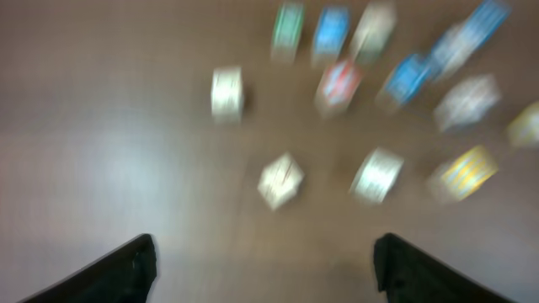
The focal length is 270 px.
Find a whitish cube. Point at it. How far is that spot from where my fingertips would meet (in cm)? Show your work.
Where the fingertips would meet: pixel (268, 249), depth: about 9.5 cm
Whitish cube: pixel (376, 175), depth: about 26.4 cm
Ahead = object depth - fingertip depth = 26.4 - 9.5 = 16.9 cm
Right of the fingertips: about 10.3 cm
Down from the fingertips: about -1.1 cm
Straight-line distance = sqrt(ahead^2 + right^2 + down^2) = sqrt(16.9^2 + 10.3^2 + (-1.1)^2) = 19.8 cm
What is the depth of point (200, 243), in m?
0.281
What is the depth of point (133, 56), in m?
0.345
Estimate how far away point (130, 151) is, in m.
0.311
